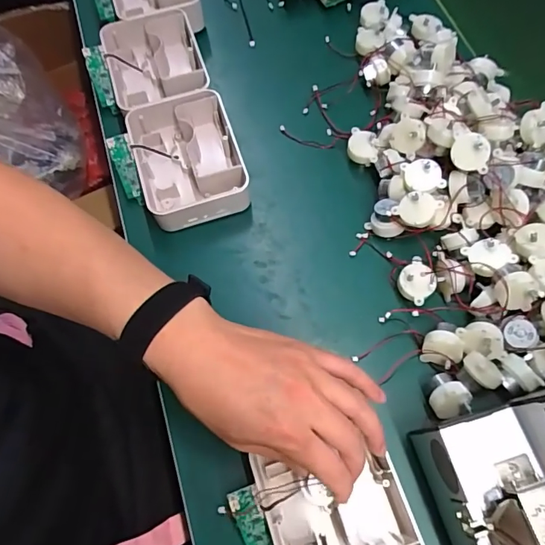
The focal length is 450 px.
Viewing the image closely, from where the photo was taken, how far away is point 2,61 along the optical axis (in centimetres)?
78.1

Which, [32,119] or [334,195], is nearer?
[334,195]

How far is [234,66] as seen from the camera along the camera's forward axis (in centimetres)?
54.7

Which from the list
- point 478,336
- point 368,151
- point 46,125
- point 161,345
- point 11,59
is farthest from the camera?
point 46,125

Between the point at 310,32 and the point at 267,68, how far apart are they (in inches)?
2.60

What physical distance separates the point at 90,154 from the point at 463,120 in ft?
2.727

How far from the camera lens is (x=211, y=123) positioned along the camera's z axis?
0.486m

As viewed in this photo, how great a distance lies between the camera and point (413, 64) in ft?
1.589

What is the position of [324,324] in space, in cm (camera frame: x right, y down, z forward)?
(4.8, 4.8, 41.6)

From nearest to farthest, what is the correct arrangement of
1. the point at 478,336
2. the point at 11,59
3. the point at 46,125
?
the point at 478,336 < the point at 11,59 < the point at 46,125

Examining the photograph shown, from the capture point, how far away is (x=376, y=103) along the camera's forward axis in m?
0.494

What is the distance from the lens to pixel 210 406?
281 mm

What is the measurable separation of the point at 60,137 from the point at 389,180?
2.346ft

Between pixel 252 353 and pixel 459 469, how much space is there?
0.511ft

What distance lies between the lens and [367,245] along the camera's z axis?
439 millimetres

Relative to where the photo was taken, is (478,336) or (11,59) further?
(11,59)

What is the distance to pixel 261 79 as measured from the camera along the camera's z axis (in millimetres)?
535

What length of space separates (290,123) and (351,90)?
8.0cm

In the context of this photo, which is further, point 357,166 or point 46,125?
point 46,125

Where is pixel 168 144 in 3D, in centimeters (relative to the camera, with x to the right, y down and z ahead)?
(-10.9, -13.4, 47.2)

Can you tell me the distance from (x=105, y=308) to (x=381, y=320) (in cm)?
23.9

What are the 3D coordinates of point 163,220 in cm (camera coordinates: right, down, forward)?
(-10.4, -4.9, 42.9)

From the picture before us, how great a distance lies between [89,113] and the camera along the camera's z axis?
1.063m
